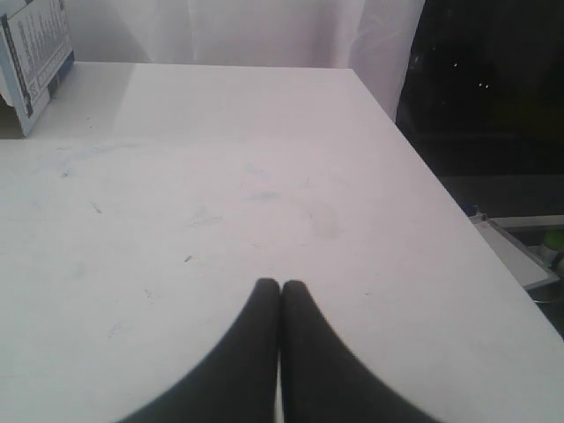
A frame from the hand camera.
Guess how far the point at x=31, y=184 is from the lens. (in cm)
Estimated at 40.2 cm.

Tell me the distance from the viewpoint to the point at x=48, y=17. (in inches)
Close to 20.2 in.

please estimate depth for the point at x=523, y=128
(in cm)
The depth is 170.8 cm.

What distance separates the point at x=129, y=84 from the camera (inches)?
Maybe 23.6 in.

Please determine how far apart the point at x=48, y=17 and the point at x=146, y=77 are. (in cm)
My estimate is 14.1 cm.

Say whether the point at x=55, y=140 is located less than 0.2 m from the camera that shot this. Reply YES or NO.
NO.

